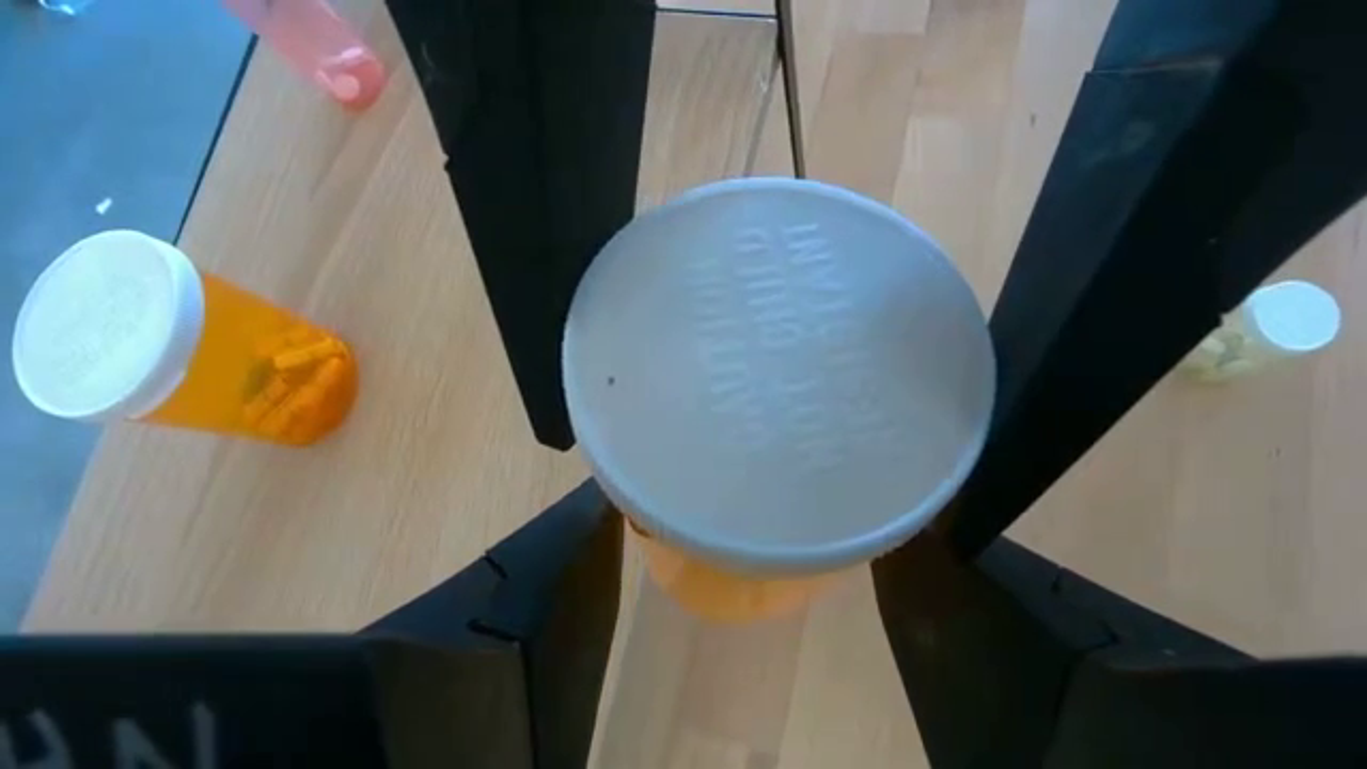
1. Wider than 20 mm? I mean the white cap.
Yes.
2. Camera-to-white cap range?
~73 mm.
